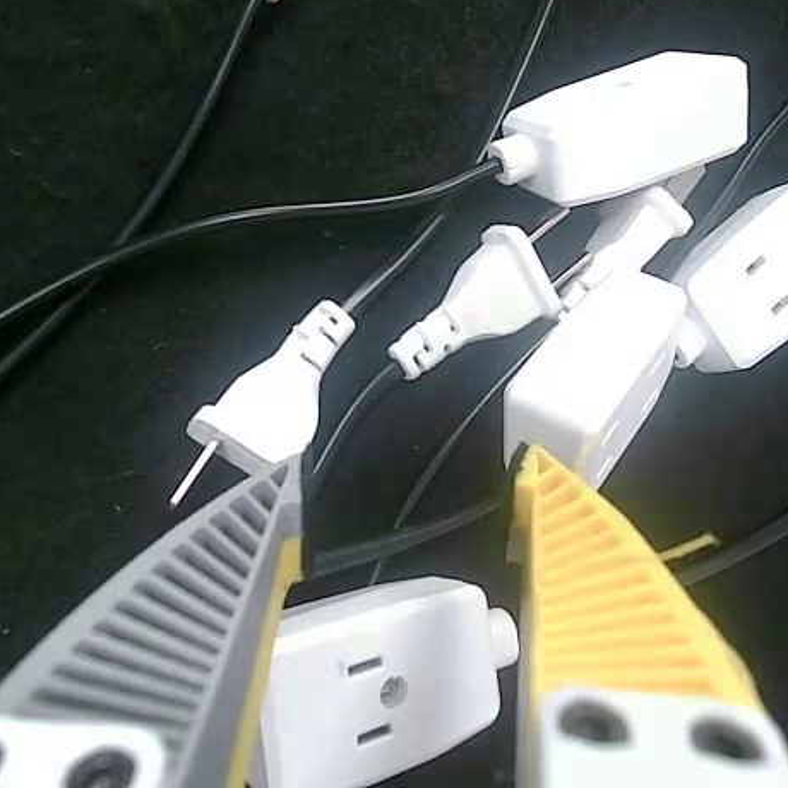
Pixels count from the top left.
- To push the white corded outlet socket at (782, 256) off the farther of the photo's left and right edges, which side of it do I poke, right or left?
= right
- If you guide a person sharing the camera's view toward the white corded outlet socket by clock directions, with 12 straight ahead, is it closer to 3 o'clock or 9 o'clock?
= 3 o'clock
